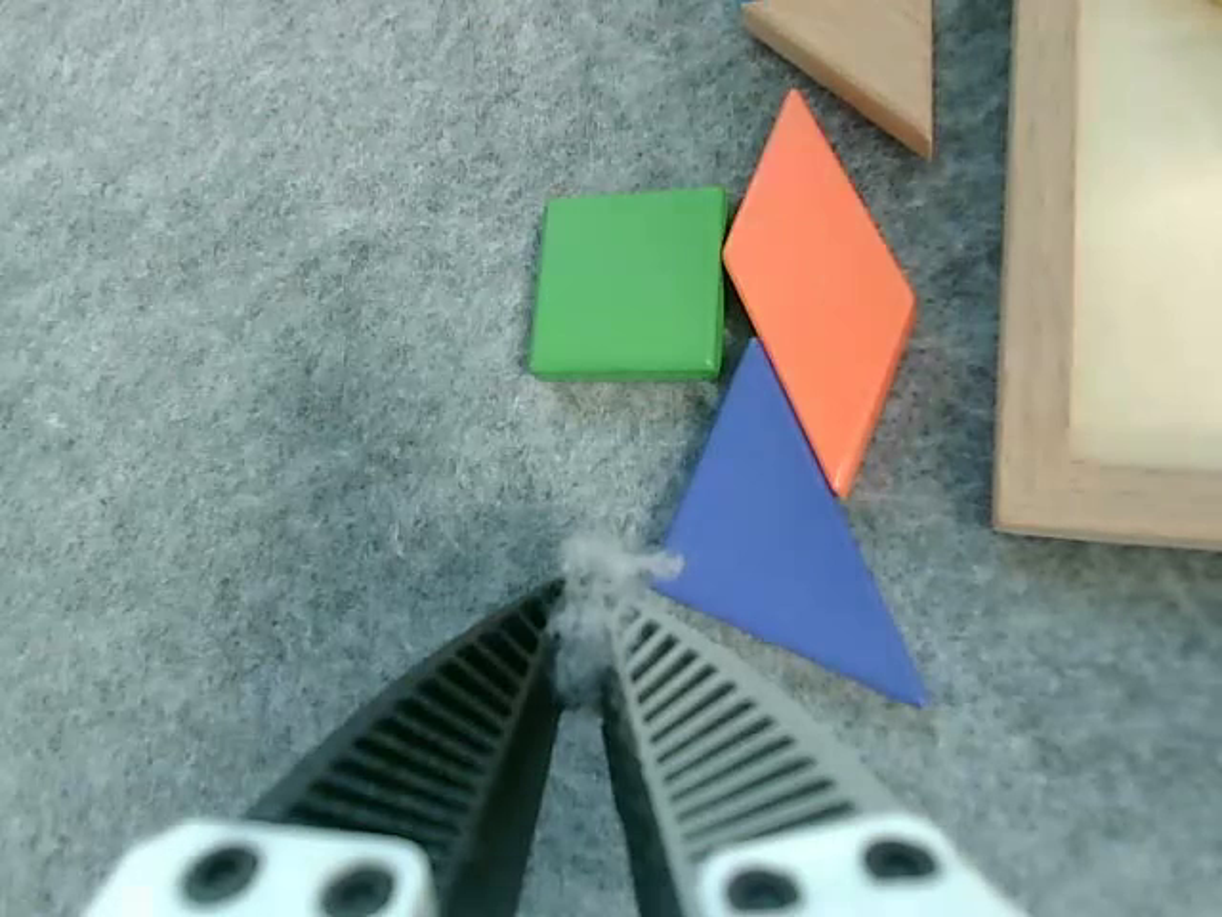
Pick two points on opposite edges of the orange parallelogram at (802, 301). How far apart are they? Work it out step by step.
Physical size ≈ 2.5 cm
Edges: (752, 326), (893, 257)
Size in the image = √((893 − 752)² + (326 − 257)²) = 157 px
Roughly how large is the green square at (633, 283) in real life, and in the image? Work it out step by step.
Physical size ≈ 3.8 cm
Edges: (531, 281), (724, 286)
Size in the image = √((724 − 531)² + (286 − 281)²) = 193 px
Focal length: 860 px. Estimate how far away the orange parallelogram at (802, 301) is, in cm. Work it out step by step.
Depth = focal length × physical size / size in the image = 860 × 2.5 / 157 = 13.7 cm
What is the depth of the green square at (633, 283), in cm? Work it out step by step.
Depth = focal length × physical size / size in the image = 860 × 3.8 / 193 = 16.9 cm
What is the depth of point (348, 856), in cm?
7.4
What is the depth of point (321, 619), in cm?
17.8
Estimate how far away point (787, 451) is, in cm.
14.2
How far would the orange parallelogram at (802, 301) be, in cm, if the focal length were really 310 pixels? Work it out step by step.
Depth = focal length × physical size / size in the image = 310 × 2.5 / 157 = 4.9 cm
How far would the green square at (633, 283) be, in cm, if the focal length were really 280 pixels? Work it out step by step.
Depth = focal length × physical size / size in the image = 280 × 3.8 / 193 = 5.5 cm
